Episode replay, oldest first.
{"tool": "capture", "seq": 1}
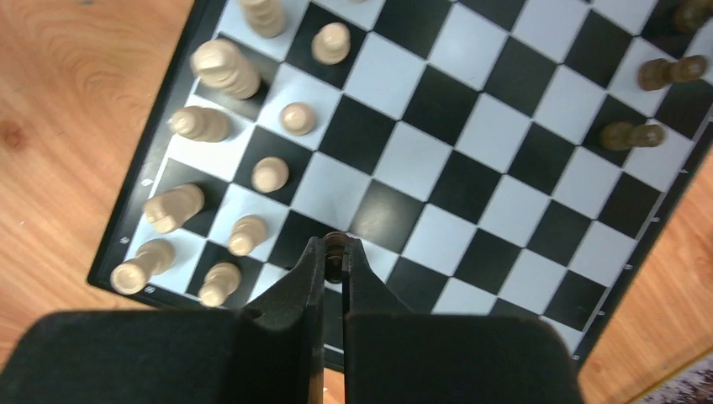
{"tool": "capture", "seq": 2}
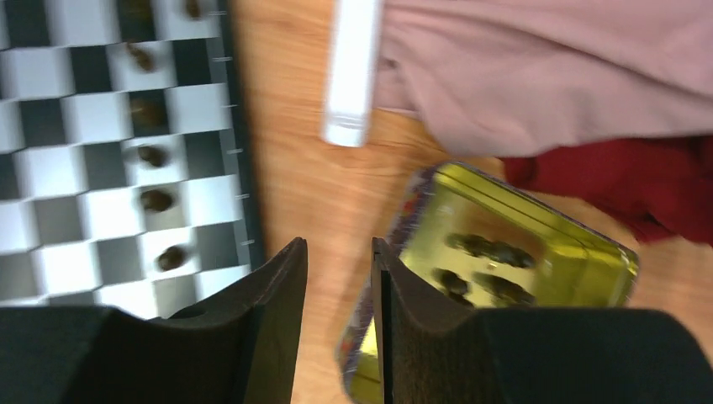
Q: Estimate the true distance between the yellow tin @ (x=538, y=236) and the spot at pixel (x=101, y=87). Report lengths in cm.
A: approximately 34.2 cm
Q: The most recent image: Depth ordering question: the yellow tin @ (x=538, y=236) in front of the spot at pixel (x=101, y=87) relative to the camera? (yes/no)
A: no
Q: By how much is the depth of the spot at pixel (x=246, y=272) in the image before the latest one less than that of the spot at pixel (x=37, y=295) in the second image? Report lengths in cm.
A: 4.3 cm
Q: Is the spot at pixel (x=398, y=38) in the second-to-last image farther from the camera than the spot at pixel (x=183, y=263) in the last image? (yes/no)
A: no
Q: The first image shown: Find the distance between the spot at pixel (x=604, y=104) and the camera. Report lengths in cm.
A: approximately 19.3 cm
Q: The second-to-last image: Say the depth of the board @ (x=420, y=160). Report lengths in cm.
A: approximately 18.6 cm
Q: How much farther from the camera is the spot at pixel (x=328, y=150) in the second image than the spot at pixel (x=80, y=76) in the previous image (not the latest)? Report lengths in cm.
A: 9.9 cm
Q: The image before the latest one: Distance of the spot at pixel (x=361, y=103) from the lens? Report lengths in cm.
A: approximately 17.8 cm
